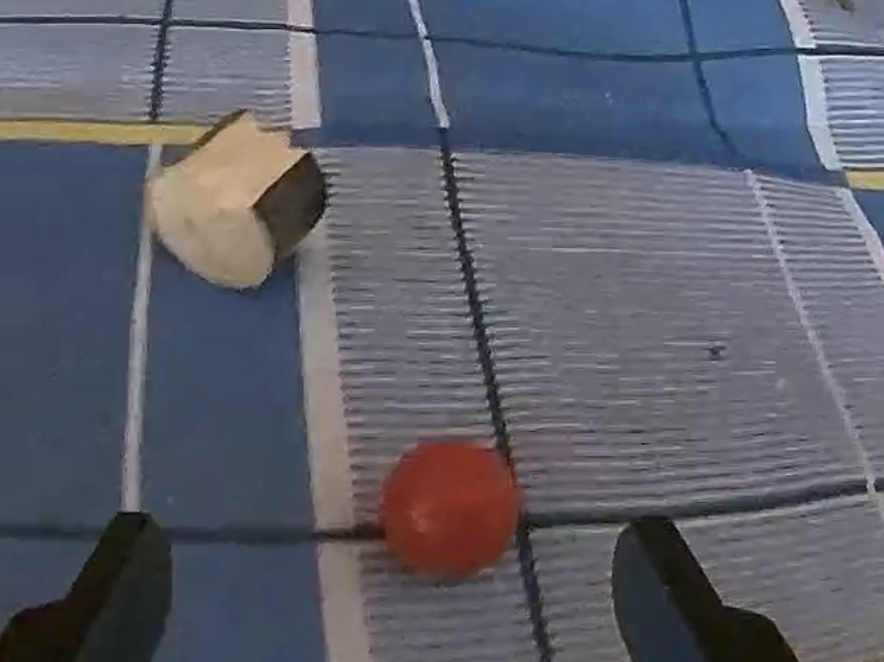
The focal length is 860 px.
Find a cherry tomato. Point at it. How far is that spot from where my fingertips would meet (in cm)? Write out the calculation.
Where the fingertips would meet: pixel (387, 522), depth ~ 13.1 cm
Cherry tomato: pixel (453, 495), depth ~ 14.9 cm
Forward = object depth - fingertip depth = 14.9 - 13.1 = 1.8 cm
Right of the fingertips ~ 1.2 cm
Down from the fingertips ~ 0.0 cm
Straight-line distance = sqrt(forward**2 + right**2 + down**2) = sqrt(1.8**2 + 1.2**2 + 0.0**2) = 2.2 cm
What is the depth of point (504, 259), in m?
0.212
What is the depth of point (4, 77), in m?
0.221
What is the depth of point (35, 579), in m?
0.146
